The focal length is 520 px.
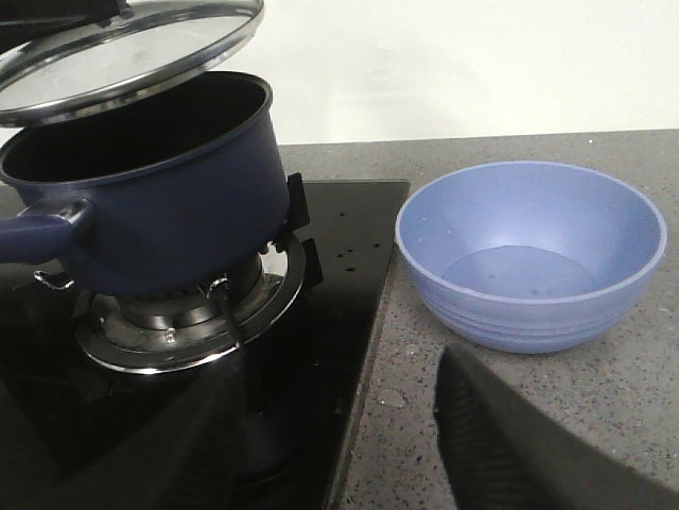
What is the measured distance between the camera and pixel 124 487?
0.216 ft

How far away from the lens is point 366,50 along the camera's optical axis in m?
0.549

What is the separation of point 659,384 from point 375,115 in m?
0.400

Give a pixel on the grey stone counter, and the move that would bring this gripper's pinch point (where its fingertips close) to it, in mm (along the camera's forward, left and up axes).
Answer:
(424,426), offset (171, -44, -69)

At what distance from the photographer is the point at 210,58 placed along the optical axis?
23.8cm

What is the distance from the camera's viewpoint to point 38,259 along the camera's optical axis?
0.253 metres

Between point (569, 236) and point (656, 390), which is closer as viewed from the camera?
point (656, 390)

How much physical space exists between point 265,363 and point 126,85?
7.44 inches

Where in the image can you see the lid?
(118, 58)

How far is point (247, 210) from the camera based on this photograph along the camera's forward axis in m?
0.318

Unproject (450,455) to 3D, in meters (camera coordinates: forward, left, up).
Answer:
(0.106, -0.022, -0.043)

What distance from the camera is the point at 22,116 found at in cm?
22.1

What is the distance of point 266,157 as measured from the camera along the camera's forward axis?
0.331m

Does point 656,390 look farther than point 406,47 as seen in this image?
No

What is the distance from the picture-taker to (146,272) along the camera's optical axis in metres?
0.301

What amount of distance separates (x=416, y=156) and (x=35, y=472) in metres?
0.424

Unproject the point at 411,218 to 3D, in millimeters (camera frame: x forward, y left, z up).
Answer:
(343, -45, 17)

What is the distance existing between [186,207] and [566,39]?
41.8cm

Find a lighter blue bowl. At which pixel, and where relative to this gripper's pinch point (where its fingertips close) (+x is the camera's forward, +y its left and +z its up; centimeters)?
[530,256], offset (25.7, -13.4, 2.3)

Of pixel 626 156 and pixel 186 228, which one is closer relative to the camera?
pixel 186 228
